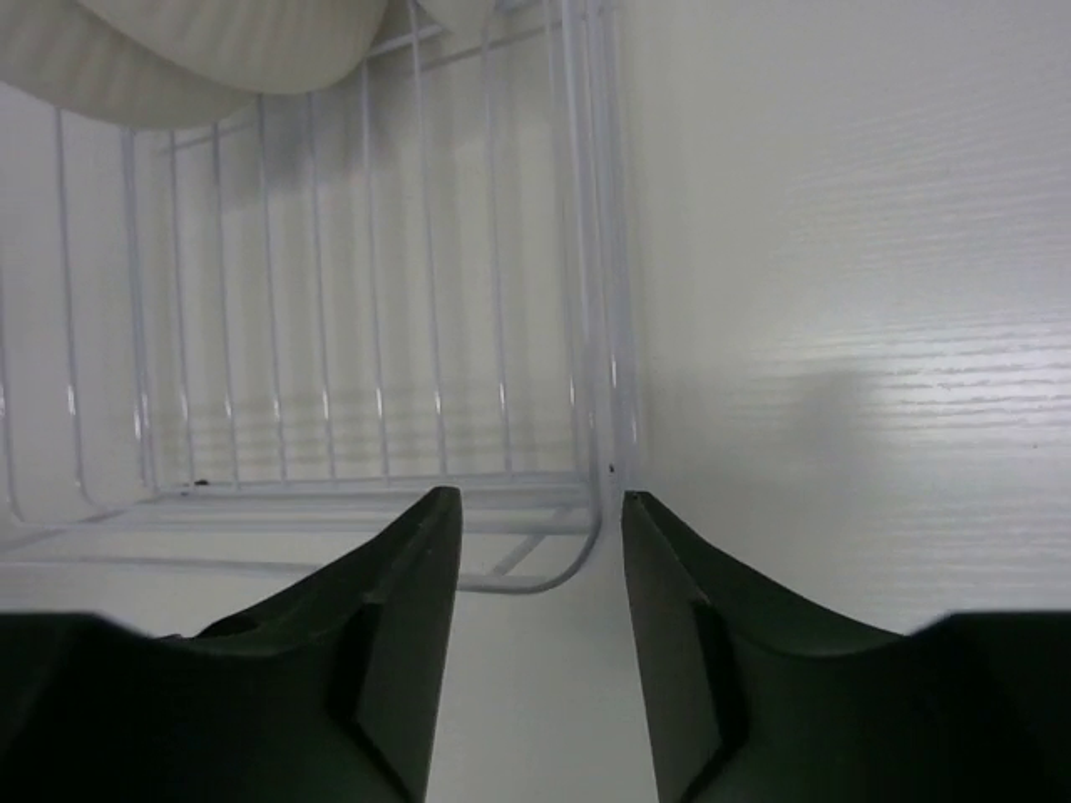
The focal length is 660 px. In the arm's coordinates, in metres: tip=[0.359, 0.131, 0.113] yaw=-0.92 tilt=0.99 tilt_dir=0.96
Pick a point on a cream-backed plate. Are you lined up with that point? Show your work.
Cream-backed plate: pixel (61, 54)
Where the gripper would land if it went straight down: (669, 480)
Gap right in the image ~ -0.163 m
Gap up in the image ~ 0.142 m
Image right, in the arm's axes = (cos(yaw), sin(yaw)) = (cos(-0.92), sin(-0.92)) = (0.606, -0.796)
Image up, in the arm's axes = (-sin(yaw), cos(yaw)) = (0.796, 0.606)
Move = gap right * image right + gap up * image up = -0.163 * (0.606, -0.796) + 0.142 * (0.796, 0.606) = (0.014, 0.216) m
New position = tip + move = (0.359, 0.131) + (0.014, 0.216) = (0.373, 0.347) m
Distance to move = sqrt(0.014**2 + 0.216**2) = 0.216 m
Lined up (within 0.02 m)? 0.216 >= 0.02, so no
